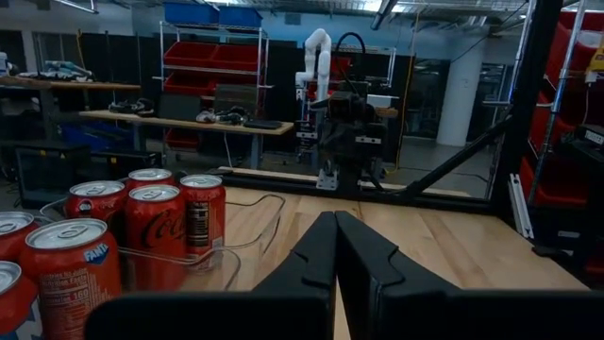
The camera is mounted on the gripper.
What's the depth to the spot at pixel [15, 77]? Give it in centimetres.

About 289.4 centimetres.

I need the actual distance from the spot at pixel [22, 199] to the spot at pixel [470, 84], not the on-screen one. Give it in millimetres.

About 5566 millimetres.

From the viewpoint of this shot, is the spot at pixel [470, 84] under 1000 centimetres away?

Yes.

